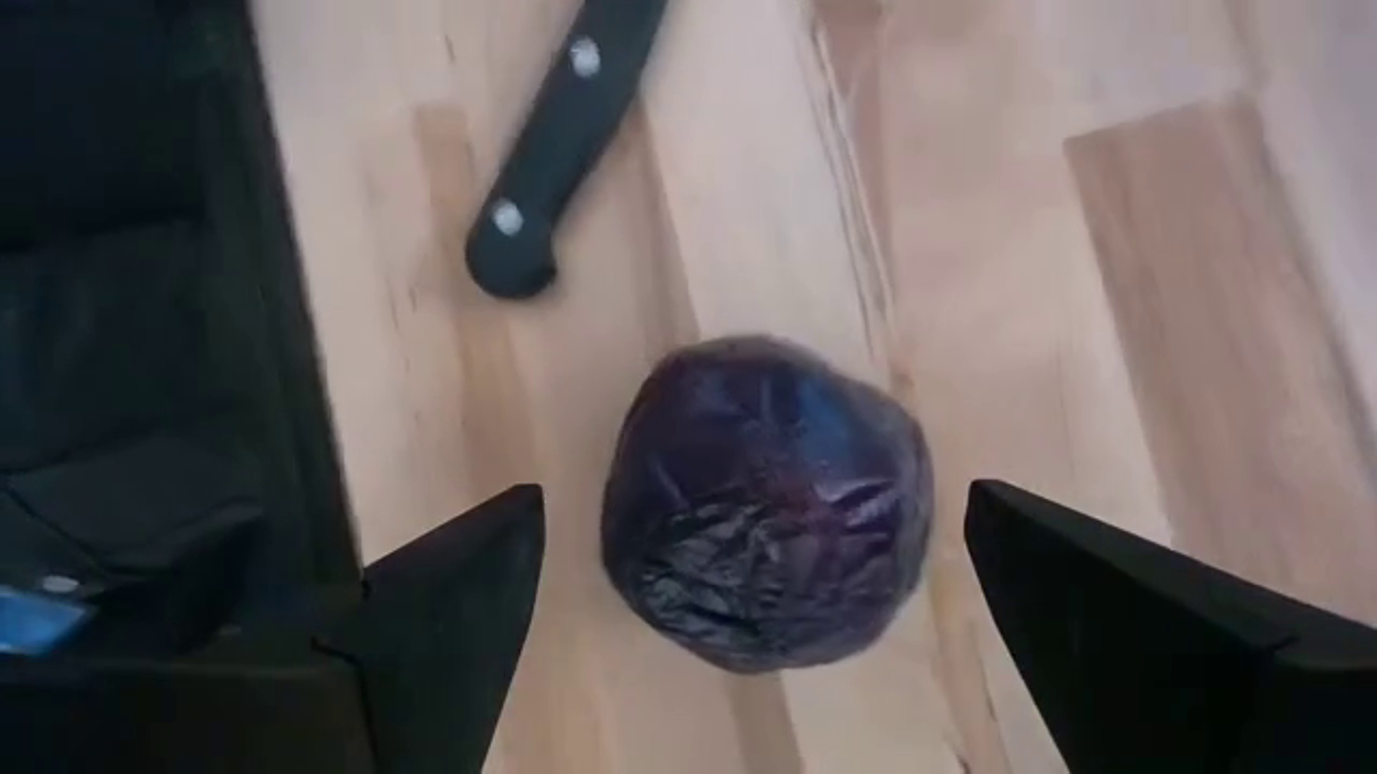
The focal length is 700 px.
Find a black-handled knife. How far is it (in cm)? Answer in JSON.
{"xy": [605, 52], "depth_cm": 15.7}
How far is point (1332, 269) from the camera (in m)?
0.146
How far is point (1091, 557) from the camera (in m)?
0.078
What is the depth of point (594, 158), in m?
0.164
